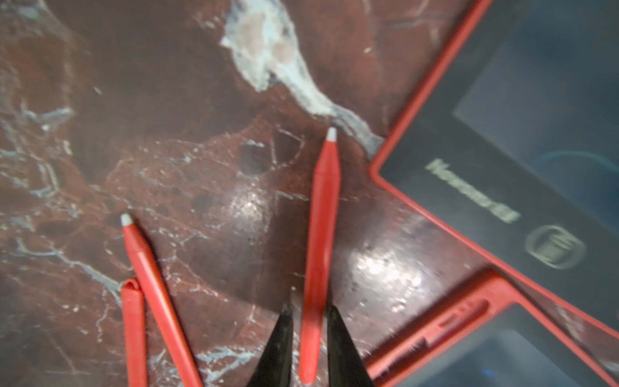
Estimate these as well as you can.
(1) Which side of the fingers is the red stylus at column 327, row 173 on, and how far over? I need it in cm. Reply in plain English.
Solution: Estimate: 0.6cm to the right.
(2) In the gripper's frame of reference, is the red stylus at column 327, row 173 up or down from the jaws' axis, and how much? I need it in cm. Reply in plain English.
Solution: It's 6.1cm up.
